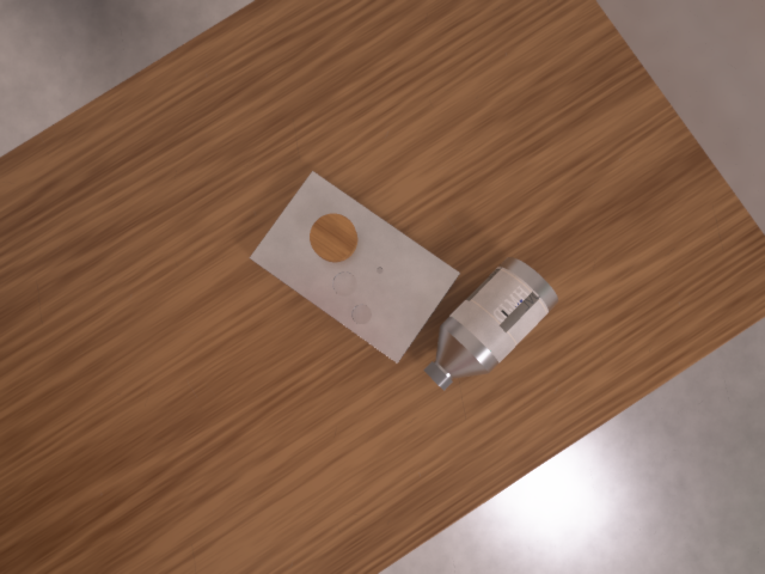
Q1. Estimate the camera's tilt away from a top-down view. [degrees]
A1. ~4°

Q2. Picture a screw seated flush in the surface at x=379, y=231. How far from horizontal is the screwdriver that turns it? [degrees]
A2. ~90°

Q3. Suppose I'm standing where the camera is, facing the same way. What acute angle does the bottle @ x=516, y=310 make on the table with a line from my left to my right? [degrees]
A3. ~45°

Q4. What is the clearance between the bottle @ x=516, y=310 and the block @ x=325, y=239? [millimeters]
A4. ~15 mm

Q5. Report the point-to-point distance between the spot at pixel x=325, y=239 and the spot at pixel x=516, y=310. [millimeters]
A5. ~208 mm

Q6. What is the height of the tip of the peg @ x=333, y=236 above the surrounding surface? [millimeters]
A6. ~19 mm

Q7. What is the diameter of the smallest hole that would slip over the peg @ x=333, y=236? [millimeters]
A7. ~50 mm

